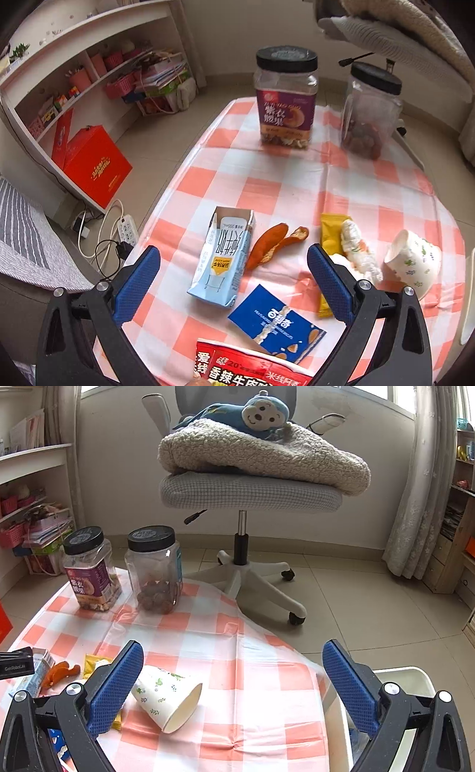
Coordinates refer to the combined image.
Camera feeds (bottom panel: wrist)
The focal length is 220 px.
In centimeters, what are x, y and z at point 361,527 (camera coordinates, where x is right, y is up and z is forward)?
(80.9, 34.0, 125.7)

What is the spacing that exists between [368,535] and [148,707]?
1519 millimetres

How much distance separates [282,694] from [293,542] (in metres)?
1.132

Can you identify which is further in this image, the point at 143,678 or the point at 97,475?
the point at 97,475

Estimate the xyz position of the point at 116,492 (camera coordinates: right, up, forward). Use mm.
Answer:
(-732, 526, 1122)

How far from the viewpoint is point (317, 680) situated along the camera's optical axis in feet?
1.090

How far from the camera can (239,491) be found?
436 millimetres

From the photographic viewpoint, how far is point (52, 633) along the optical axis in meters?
0.348

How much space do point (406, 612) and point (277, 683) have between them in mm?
1000

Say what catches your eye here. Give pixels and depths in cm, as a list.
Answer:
- tipped paper cup [166, 701]: 23.1 cm

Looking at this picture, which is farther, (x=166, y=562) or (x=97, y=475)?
(x=97, y=475)

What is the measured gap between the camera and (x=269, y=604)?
0.908m

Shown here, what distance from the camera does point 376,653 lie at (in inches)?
27.06

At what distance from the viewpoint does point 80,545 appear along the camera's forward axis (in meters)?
0.341

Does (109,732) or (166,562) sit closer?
(109,732)

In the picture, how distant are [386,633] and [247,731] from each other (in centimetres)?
81.6

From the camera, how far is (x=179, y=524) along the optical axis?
1.268 metres

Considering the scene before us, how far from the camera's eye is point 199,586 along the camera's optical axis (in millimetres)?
543
